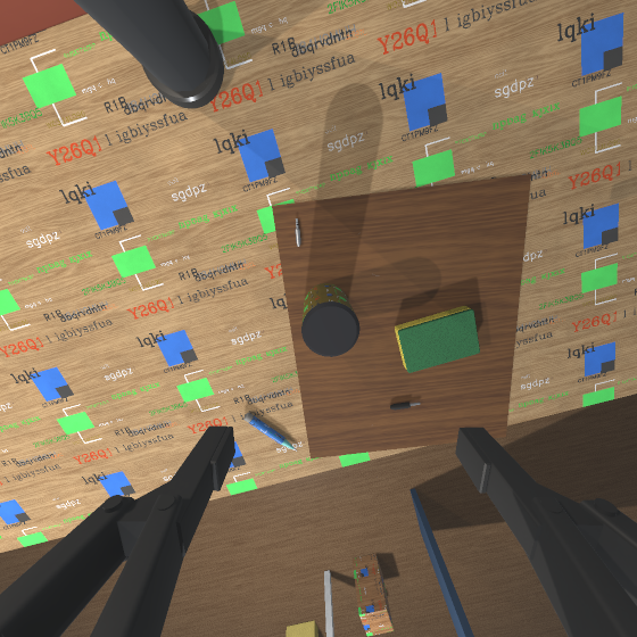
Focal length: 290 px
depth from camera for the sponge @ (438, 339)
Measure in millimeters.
431

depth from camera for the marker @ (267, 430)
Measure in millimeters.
488

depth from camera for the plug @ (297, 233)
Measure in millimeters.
398

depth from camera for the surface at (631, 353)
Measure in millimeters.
475

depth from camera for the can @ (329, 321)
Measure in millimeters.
316

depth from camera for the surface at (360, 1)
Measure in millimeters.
332

